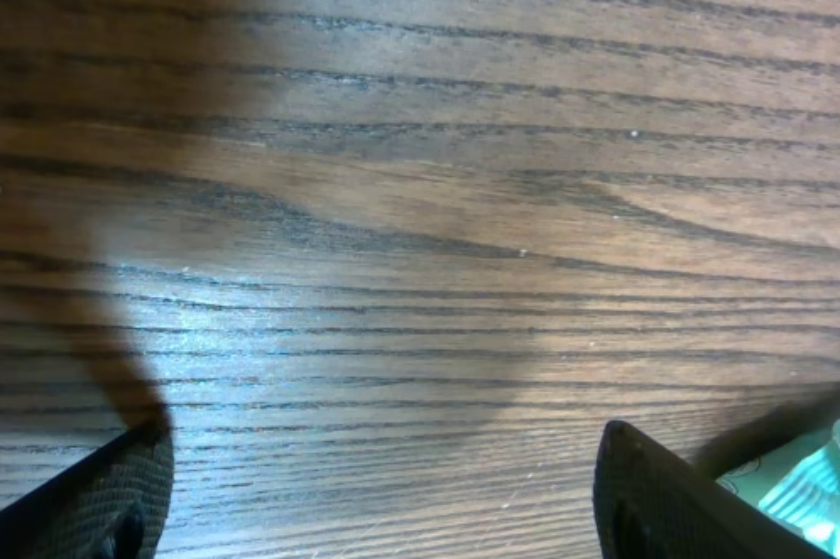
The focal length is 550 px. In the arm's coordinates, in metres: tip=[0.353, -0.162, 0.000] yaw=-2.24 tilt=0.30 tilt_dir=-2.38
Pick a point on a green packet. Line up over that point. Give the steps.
Green packet: at (830, 483)
Where the gripper would land: (348, 400)
Offset right in the image ~ 0.126 m
Offset up in the image ~ -0.045 m
Image right, in the arm's axes = (cos(yaw), sin(yaw)) = (cos(-2.24), sin(-2.24)) = (-0.620, -0.784)
Image up, in the arm's axes = (-sin(yaw), cos(yaw)) = (0.784, -0.620)
Move = offset right * image right + offset up * image up = 0.126 * (-0.620, -0.784) + (-0.045) * (0.784, -0.620) = (-0.113, -0.071) m
Target = tip + move = (0.353, -0.162) + (-0.113, -0.071) = (0.240, -0.233) m
Distance to move = sqrt((-0.113)**2 + (-0.071)**2) = 0.133 m
Lined up to begin with (within 0.02 m)? 0.133 >= 0.02, so no
